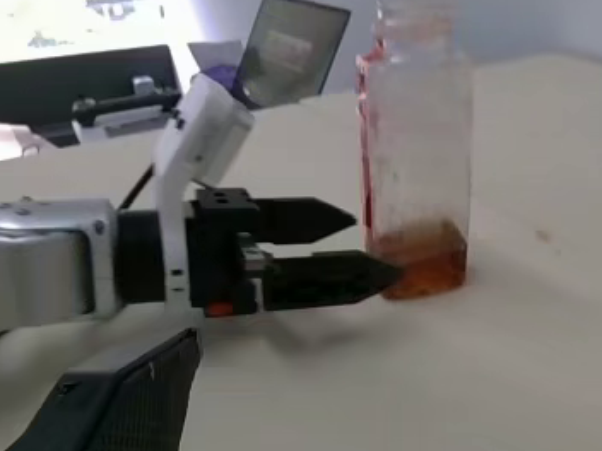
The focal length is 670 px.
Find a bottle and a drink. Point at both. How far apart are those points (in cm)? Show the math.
Bottle: pixel (416, 76), depth ≈ 33.9 cm
Drink: pixel (431, 251), depth ≈ 39.0 cm
Difference in the image plane ≈ 8.8 cm
Depth difference = 39.0 - 33.9 = 5.1 cm
Distance = sqrt(difference in the image plane^2 + depth difference^2) = sqrt(8.8^2 + 5.1^2) = 10.2 cm
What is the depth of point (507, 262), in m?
0.444
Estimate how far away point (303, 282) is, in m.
0.348
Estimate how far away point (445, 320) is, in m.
0.391
